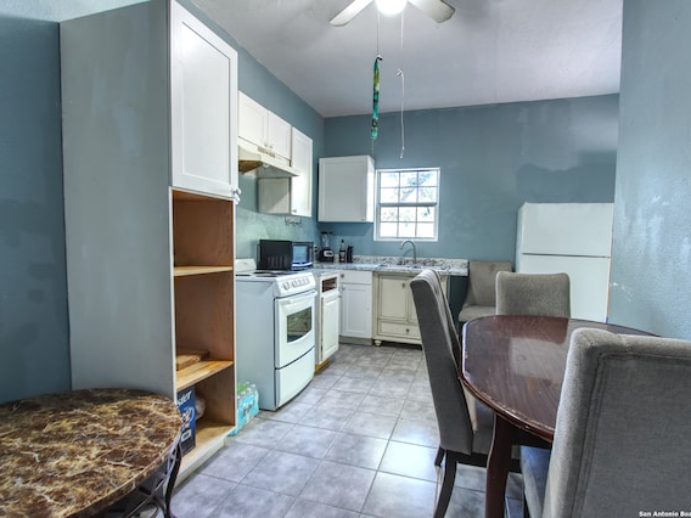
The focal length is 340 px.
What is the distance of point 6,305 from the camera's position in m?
1.24

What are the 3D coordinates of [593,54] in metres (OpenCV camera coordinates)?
(2.07, -1.71, 2.76)

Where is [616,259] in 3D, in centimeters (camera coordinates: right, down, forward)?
(152, 0, 185)

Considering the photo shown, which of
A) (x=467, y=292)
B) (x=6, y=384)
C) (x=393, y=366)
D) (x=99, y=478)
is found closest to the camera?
(x=99, y=478)

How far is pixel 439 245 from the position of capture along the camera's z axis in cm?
412

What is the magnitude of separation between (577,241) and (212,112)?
3103 mm

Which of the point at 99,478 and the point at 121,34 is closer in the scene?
the point at 99,478

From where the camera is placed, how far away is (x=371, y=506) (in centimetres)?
149

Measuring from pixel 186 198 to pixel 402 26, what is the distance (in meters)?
1.99

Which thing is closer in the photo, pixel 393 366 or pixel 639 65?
pixel 639 65

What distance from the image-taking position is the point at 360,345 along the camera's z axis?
382cm

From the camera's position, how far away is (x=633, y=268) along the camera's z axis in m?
1.65

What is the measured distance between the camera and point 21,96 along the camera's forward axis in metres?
1.27

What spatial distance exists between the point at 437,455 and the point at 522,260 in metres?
2.22

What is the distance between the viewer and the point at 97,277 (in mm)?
1414

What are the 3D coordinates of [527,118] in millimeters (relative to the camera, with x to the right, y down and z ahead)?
(2044, -1573, 3733)

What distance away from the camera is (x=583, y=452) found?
1.79 feet

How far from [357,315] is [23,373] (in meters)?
2.78

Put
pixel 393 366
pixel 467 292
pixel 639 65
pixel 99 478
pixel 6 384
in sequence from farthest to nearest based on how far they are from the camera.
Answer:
1. pixel 467 292
2. pixel 393 366
3. pixel 639 65
4. pixel 6 384
5. pixel 99 478

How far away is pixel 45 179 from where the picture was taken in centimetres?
135

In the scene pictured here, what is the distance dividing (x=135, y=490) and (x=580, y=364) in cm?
116

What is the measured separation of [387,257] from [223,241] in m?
2.74

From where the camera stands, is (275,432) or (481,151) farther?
(481,151)
